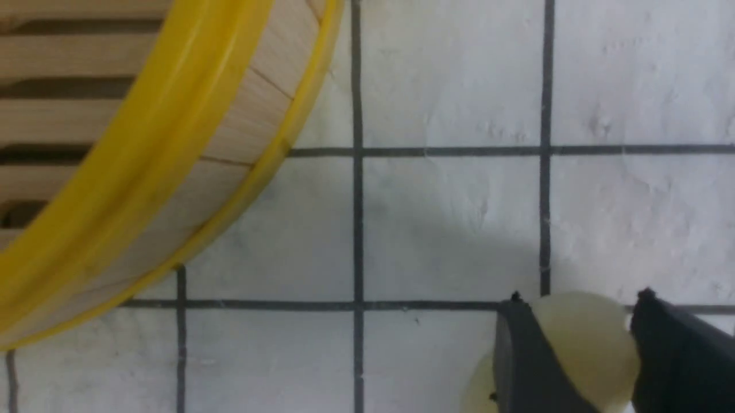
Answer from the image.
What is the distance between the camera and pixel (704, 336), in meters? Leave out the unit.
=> 0.091
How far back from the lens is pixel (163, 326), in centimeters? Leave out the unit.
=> 14.2
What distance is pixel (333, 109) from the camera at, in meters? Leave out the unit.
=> 0.136
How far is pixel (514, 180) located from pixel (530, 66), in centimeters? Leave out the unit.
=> 2.9
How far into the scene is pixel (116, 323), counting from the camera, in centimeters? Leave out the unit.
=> 14.4
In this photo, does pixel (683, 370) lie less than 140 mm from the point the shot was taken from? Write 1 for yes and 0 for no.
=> 1
